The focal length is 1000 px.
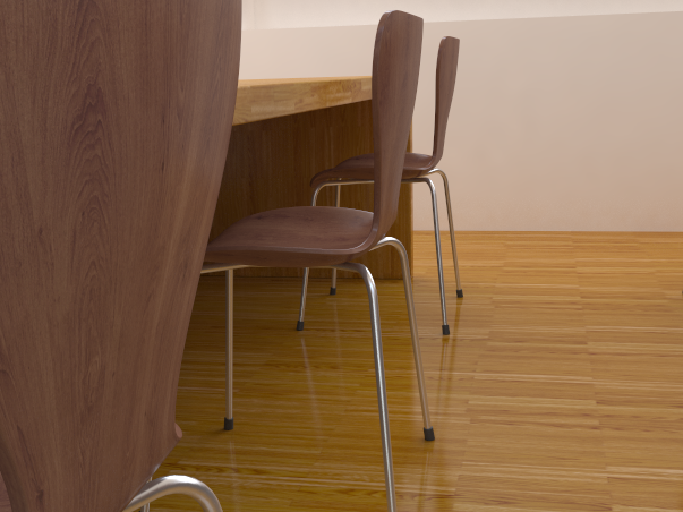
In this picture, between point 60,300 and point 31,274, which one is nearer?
point 31,274

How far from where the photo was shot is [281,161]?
121 inches

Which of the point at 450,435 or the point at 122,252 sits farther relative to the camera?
the point at 450,435

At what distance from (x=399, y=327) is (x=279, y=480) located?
3.20 feet

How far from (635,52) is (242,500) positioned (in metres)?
2.78

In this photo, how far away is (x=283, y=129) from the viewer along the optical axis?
120 inches

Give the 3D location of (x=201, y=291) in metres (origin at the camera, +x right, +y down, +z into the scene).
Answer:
(-0.42, 0.11, 2.96)

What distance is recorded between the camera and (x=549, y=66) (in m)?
3.79

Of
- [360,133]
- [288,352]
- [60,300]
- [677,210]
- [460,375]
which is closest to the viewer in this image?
[60,300]

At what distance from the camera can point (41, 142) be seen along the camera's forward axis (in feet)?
1.24

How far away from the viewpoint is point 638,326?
2443 millimetres

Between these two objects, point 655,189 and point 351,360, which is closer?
point 351,360

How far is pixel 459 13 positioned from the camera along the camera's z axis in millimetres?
4035

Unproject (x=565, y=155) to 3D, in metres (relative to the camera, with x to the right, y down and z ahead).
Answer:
(0.84, -0.37, 3.84)

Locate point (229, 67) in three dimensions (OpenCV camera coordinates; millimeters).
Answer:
(-68, -114, 614)

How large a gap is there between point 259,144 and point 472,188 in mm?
1143

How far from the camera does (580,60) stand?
377 centimetres

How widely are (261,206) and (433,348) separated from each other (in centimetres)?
100

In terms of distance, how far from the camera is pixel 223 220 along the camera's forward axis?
10.3 feet

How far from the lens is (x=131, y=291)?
485 millimetres

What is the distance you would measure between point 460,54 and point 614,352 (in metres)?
1.90

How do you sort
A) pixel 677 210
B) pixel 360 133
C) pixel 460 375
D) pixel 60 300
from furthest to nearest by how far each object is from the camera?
1. pixel 677 210
2. pixel 360 133
3. pixel 460 375
4. pixel 60 300

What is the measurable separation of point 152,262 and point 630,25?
350 centimetres
